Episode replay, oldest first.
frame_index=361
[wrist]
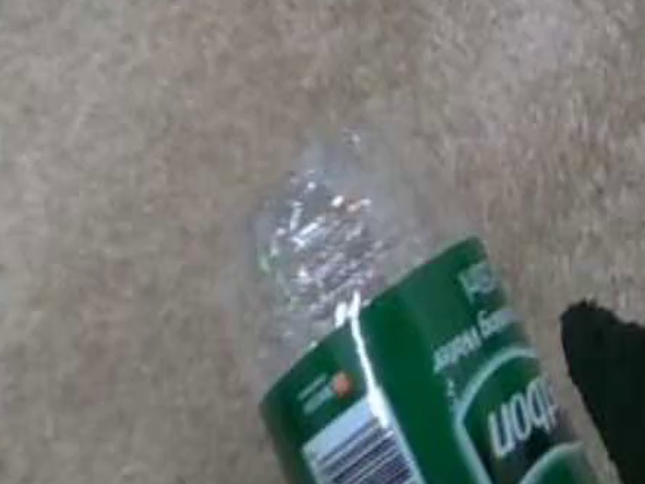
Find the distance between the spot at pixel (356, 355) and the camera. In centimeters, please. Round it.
14 centimeters from the camera.

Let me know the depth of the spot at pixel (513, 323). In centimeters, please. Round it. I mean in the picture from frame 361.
The spot at pixel (513, 323) sits about 15 centimeters away.

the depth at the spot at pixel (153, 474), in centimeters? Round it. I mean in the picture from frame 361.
It's 19 centimeters away.

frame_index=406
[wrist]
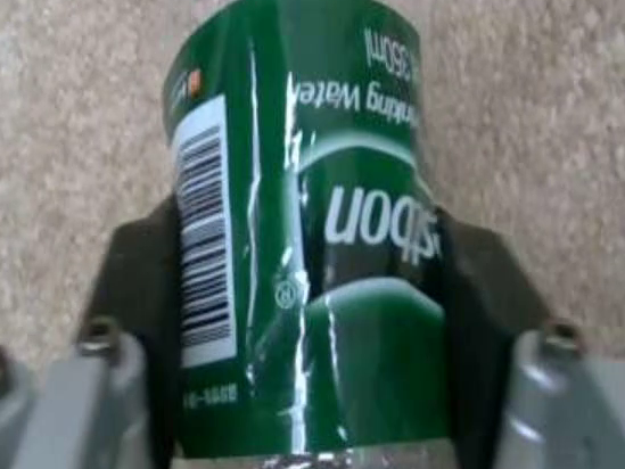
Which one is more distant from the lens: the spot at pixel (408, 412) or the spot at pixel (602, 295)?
My answer is the spot at pixel (602, 295).

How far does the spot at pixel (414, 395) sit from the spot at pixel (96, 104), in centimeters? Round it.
Best guess: 11 centimeters.

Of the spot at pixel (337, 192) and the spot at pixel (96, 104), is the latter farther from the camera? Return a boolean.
true

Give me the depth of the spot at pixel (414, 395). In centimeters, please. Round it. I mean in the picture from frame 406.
Maybe 10 centimeters.

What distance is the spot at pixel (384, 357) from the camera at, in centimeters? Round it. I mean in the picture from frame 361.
13 centimeters.

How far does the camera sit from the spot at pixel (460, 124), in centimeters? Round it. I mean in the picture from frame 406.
Approximately 14 centimeters.

